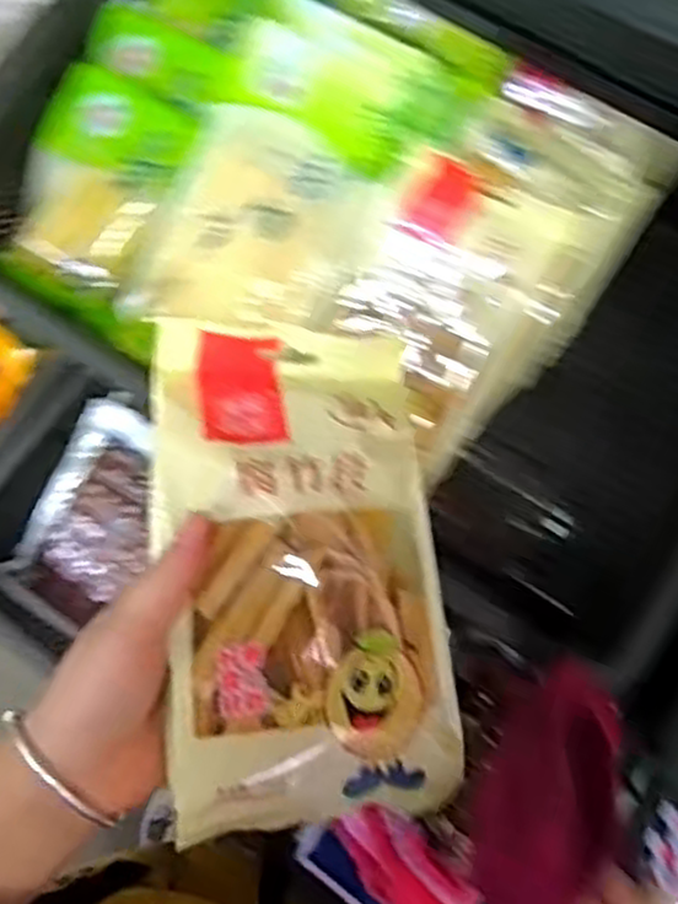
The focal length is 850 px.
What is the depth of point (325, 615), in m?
0.343
